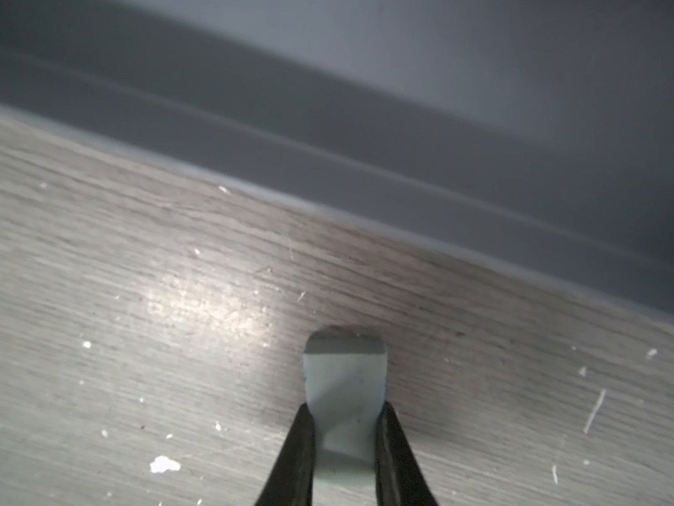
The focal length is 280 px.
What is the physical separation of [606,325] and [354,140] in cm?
9.1

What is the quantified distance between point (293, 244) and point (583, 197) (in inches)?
3.13

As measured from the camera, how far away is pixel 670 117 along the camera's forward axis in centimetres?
6.6

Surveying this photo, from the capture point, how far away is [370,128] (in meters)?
0.072

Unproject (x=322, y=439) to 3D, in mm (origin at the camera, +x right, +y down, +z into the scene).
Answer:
(-4, 53, 86)

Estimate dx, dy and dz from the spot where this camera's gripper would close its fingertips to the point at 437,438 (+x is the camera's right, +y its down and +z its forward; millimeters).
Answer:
(29, 8, 0)

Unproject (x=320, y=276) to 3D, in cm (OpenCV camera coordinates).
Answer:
(-0.5, 0.7, 8.5)

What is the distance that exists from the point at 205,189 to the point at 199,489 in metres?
0.104

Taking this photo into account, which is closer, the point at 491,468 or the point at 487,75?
the point at 487,75

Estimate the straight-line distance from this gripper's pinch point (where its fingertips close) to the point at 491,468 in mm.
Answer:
53

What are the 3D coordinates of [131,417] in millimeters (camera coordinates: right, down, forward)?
(-72, 54, 103)

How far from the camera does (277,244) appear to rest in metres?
0.084

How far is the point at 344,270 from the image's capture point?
84 millimetres

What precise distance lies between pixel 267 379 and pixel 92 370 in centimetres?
6.0

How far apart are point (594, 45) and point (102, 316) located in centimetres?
15.3

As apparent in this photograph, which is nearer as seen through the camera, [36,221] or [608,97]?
[608,97]

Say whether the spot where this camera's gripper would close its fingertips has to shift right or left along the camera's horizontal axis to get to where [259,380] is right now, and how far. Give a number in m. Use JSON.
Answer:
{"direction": "left", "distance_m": 0.031}

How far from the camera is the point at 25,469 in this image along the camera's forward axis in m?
0.112

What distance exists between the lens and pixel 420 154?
0.073 m

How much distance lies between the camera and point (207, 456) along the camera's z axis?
104mm

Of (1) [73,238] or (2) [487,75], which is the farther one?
(1) [73,238]

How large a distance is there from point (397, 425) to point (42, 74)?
0.417ft

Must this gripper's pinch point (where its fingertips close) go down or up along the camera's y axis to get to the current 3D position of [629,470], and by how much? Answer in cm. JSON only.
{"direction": "down", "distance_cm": 1.9}

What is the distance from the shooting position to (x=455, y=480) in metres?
0.098

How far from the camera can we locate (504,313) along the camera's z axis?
8.4cm
